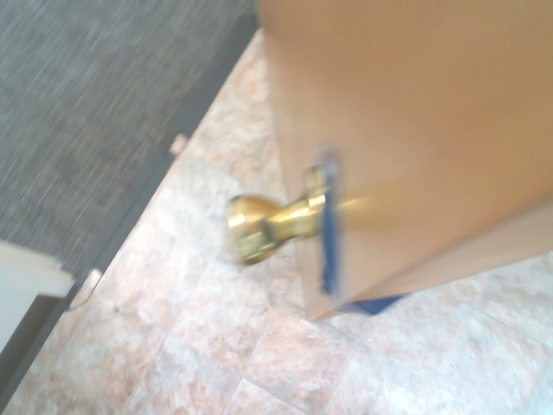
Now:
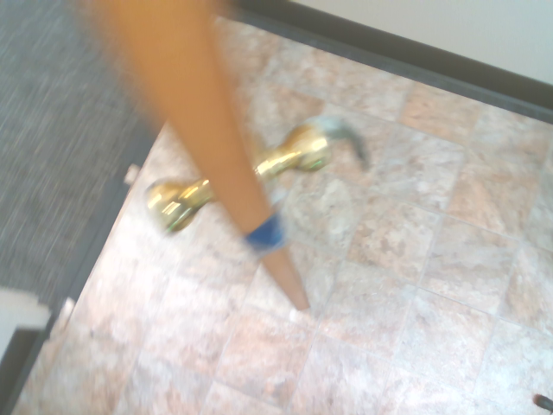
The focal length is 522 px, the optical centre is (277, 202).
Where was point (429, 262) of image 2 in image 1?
[489, 283]
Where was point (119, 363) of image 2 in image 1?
[143, 345]
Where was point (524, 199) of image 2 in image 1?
out of view
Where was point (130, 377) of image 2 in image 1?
[153, 361]
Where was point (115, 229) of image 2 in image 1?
[154, 200]
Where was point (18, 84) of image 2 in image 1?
[64, 28]
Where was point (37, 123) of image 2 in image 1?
[80, 73]
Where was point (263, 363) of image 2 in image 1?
[299, 366]
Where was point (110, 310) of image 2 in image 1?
[139, 287]
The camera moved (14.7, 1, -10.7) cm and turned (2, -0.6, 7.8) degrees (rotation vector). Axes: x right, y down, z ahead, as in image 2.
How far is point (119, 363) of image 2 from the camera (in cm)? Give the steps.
Same point in image 1: (143, 345)
Lens distortion: small
With the camera's turn undone = (143, 345) rotated by (-2, 0.6, -7.8) degrees = (169, 381)
Shift in x = 169 - 119 = 50 px
Pixels from centre = 169 - 277 = -108 px
Depth = (focal length * move right - pixels from centre * move ahead) / shift = (522 * 14.7 - (-108) * (-10.7)) / 50 = (7673.4 - 1155.6) / 50 = 6517.8 / 50 = 130.4 cm
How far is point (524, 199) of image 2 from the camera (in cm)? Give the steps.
Same point in image 1: out of view, so can't triangulate
Estimated depth ≈ 136.9 cm
